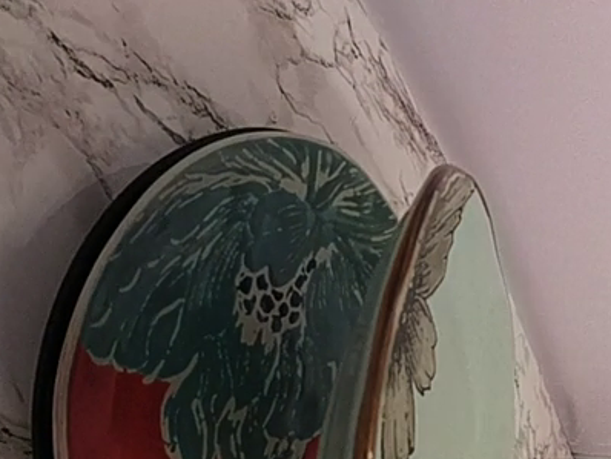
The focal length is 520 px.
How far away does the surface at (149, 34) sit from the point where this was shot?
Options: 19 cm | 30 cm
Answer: 19 cm
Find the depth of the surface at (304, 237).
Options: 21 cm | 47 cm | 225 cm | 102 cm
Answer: 21 cm
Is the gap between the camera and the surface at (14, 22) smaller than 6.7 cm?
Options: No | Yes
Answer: No
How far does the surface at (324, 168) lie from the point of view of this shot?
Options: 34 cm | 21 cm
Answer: 21 cm
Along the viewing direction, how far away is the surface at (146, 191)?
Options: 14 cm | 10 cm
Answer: 14 cm
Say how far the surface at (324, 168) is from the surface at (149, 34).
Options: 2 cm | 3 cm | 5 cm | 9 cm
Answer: 9 cm
